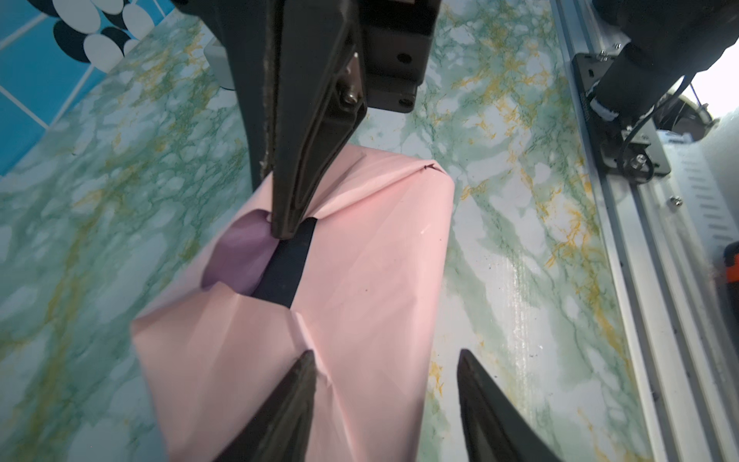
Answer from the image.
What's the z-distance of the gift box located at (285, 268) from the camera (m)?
0.115m
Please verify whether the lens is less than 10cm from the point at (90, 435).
no
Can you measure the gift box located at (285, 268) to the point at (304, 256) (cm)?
0.9cm
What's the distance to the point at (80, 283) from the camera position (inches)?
10.2in
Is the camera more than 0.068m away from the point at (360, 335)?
yes
